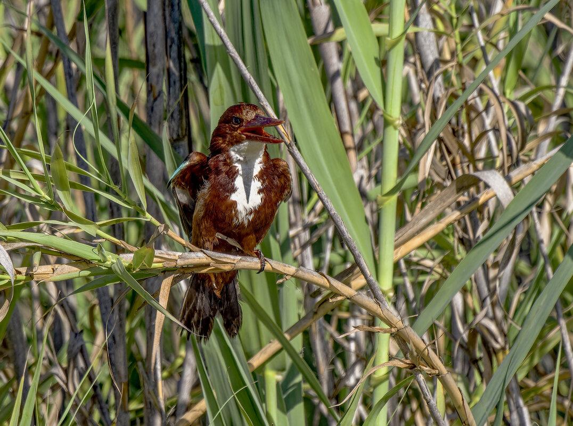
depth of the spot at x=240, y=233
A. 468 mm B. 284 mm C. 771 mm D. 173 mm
C. 771 mm
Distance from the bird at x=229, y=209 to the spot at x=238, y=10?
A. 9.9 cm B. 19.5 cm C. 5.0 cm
B. 19.5 cm
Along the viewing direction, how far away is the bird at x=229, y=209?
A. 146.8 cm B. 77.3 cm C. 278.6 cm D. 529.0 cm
B. 77.3 cm
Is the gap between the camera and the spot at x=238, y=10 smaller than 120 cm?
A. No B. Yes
B. Yes
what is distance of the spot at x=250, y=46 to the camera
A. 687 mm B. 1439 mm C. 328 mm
A. 687 mm
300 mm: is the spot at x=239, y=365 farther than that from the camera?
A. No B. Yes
B. Yes
